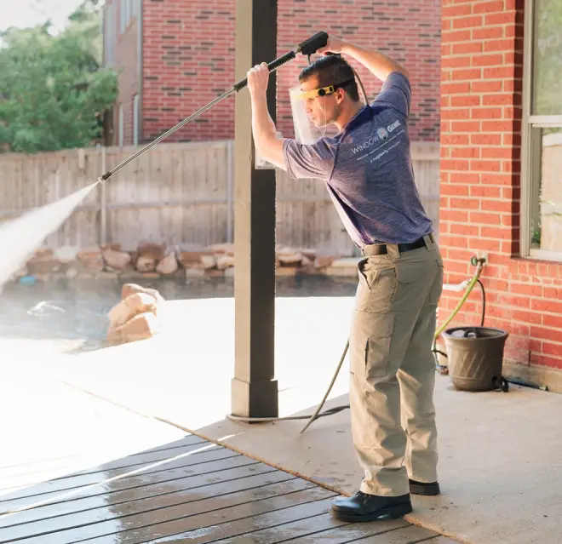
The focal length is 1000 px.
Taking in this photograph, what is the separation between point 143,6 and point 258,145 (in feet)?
50.8

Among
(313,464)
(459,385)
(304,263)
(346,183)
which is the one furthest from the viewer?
(304,263)

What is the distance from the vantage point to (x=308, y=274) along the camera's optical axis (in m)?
17.4

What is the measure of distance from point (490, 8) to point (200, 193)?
1140cm

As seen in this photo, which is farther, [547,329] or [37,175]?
[37,175]

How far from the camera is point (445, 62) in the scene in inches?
296

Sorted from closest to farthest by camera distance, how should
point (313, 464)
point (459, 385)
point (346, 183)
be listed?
point (346, 183) → point (313, 464) → point (459, 385)

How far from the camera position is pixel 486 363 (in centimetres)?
678

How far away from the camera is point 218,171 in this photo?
59.3ft

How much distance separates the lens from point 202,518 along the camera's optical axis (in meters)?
4.38

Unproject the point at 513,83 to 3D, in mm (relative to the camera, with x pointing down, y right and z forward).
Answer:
(-1341, 1652, 7074)

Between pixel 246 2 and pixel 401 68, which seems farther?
pixel 246 2

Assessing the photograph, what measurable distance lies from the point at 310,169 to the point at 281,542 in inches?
61.0

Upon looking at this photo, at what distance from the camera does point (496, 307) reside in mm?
7250

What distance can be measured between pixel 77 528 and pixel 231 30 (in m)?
16.2

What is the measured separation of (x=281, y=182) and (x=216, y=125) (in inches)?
81.0

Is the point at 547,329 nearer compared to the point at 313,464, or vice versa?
the point at 313,464

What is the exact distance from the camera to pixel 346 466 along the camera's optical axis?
16.8 feet

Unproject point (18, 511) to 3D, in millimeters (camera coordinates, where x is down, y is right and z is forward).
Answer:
(1076, -1181, 4484)

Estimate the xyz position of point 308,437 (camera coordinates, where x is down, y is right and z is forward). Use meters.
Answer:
(0.94, 0.16, 5.67)

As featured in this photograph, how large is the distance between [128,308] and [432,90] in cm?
1095

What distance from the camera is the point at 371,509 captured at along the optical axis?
4.30m

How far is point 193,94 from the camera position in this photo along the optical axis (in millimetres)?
19250
